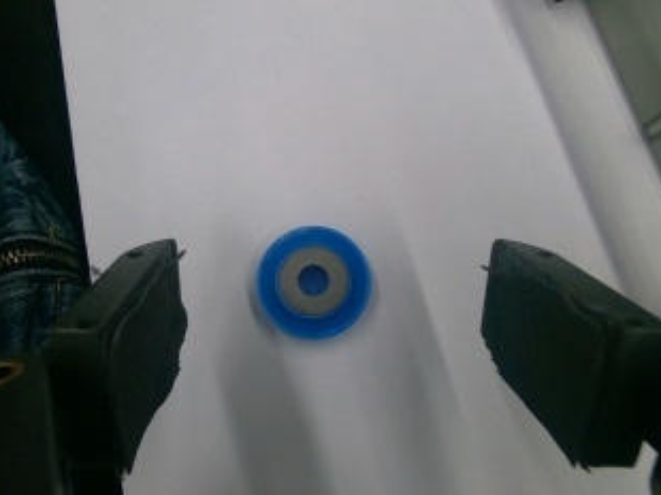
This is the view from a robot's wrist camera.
> Does the blue round spool @ (312, 327) measure less than 4 centimeters from side to side?
A. Yes B. No
A.
> Can you tell how far the blue round spool @ (312, 327) is from the camera?
A. 25 centimeters B. 12 centimeters
B.
